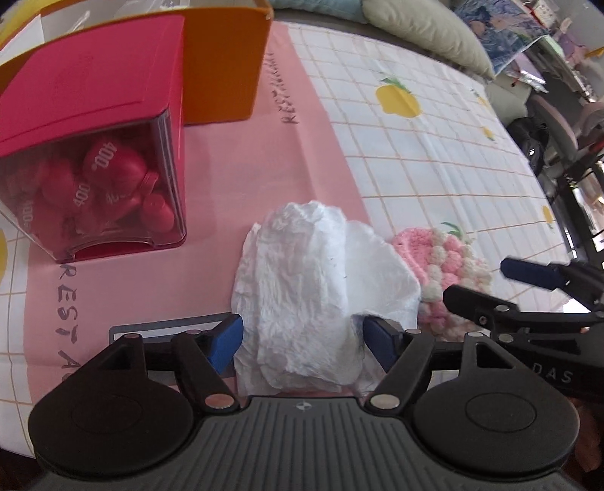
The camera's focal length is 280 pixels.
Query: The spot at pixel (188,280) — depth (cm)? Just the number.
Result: 17.4
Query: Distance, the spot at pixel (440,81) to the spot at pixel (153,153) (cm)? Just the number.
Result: 54.3
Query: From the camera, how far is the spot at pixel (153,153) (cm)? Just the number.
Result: 10.9
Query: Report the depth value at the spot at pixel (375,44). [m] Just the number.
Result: 0.397
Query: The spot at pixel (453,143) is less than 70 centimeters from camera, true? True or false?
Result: True.
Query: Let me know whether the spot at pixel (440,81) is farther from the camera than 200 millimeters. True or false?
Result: True.
